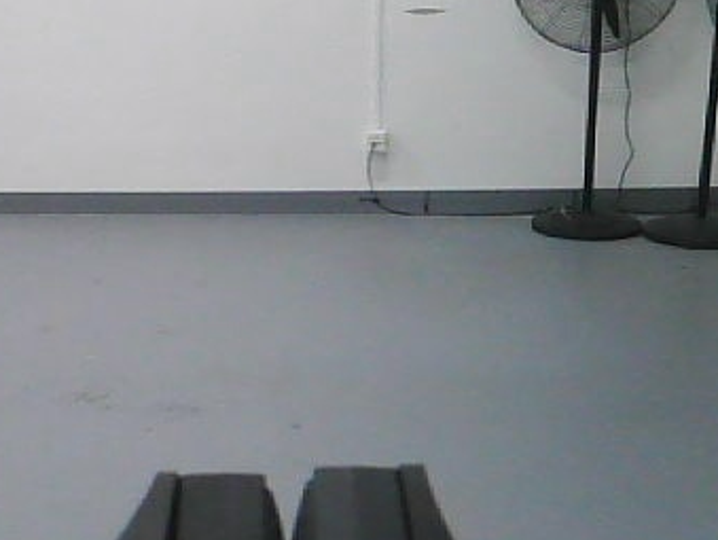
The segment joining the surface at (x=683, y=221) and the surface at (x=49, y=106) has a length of 2.45 m.
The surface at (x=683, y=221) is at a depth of 3.87 m.
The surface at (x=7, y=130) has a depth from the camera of 4.14 m.
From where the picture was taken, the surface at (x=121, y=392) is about 2.49 m away.
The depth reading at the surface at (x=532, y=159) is 4.11 m.
